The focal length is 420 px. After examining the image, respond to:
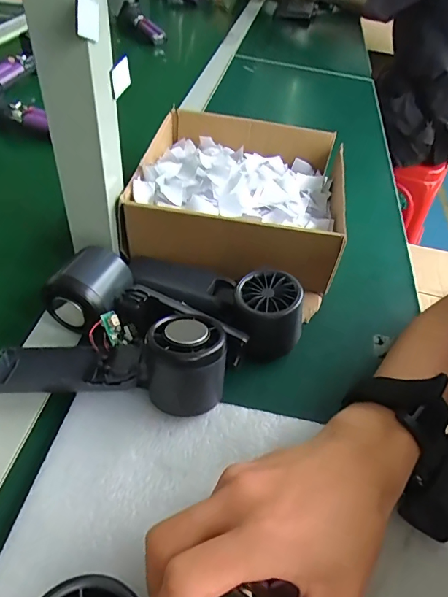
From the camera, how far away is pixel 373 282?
0.43m

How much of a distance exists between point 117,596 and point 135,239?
27.5 centimetres

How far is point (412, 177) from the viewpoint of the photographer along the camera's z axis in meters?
1.28

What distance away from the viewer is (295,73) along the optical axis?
2.978 ft

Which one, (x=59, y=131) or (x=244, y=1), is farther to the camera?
(x=244, y=1)

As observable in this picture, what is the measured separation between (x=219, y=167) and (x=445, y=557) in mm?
351

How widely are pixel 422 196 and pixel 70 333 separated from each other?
4.300 ft

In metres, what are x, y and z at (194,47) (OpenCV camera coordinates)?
(-0.096, -0.817, 1.369)

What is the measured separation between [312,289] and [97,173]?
0.716 feet

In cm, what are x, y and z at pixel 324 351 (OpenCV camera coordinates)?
(8.8, 4.6, 36.8)

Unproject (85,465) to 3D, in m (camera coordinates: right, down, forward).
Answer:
(-0.089, 0.106, 0.268)

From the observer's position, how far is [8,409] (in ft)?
0.94

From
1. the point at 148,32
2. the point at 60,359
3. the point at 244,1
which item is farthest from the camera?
the point at 244,1

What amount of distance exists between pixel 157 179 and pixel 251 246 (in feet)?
0.37

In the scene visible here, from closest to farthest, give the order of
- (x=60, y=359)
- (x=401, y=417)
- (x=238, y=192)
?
1. (x=401, y=417)
2. (x=60, y=359)
3. (x=238, y=192)

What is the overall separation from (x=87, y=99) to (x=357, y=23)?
1.20 metres

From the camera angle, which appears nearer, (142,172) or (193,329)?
(193,329)

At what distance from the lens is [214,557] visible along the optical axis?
17.2cm

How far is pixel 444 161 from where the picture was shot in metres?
1.24

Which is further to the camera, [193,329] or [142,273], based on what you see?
[142,273]

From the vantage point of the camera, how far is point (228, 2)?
1.25 m

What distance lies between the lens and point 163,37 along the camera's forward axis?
2.935ft

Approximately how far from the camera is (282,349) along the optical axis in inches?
13.93
